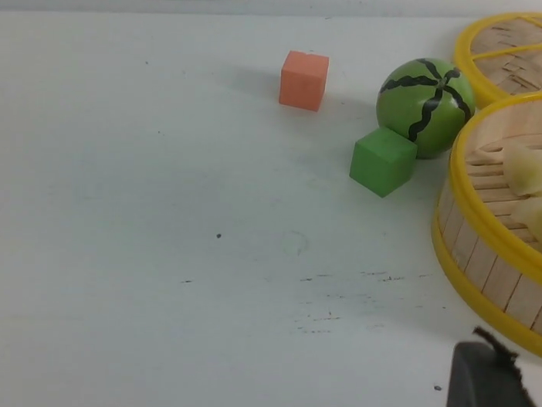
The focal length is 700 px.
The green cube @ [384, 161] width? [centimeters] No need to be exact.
It's about 5 centimeters across.

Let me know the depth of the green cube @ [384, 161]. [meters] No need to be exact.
Close to 0.51 meters.

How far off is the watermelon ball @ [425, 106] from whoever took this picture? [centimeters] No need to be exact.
Close to 52 centimeters.

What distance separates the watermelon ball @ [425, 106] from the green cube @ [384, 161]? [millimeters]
Around 55 millimeters.

